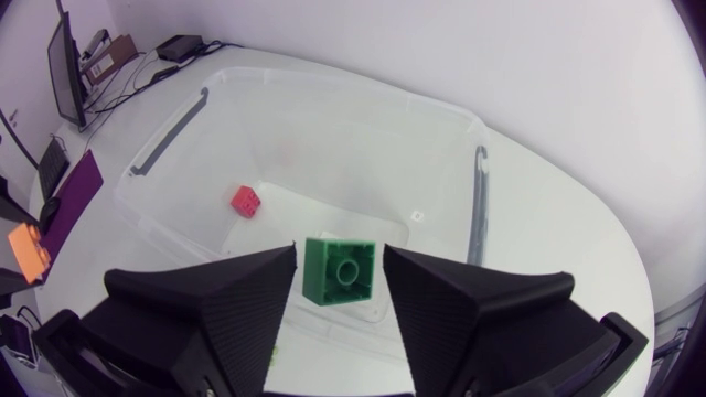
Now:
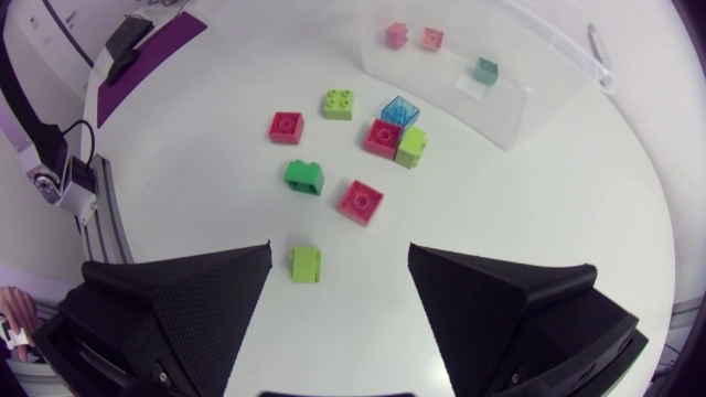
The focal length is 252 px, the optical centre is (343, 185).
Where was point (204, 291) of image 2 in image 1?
on the gripper
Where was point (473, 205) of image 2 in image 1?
[337, 390]
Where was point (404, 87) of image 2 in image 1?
hidden
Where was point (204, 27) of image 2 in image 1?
[101, 181]
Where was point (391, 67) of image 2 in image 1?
hidden
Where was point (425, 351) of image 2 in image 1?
out of view
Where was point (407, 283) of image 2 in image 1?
out of view
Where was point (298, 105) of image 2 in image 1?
hidden
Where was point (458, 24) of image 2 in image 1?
hidden
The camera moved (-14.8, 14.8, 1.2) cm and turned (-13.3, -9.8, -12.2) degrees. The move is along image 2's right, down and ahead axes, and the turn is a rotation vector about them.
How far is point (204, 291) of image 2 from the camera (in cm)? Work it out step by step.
Same point in image 1: it moves with the camera, so can't triangulate
Estimated depth ≈ 5.3 cm
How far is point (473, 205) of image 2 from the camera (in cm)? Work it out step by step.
Same point in image 1: (337, 390)
Lens distortion: too large to triangulate
Estimated depth ≈ 24.3 cm
